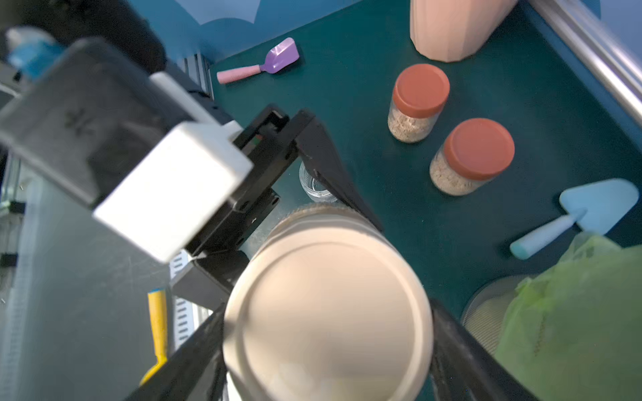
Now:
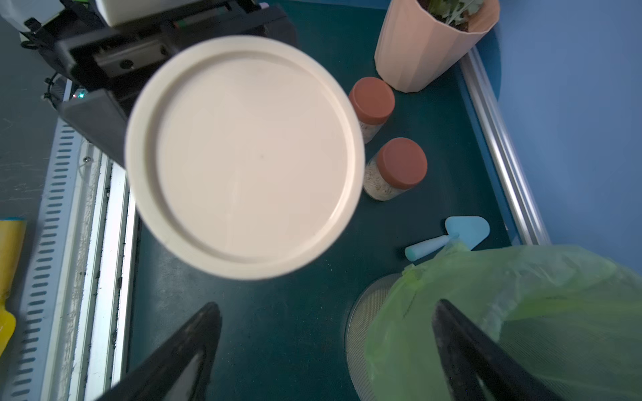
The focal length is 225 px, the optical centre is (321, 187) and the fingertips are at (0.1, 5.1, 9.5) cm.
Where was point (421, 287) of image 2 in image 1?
[550, 307]
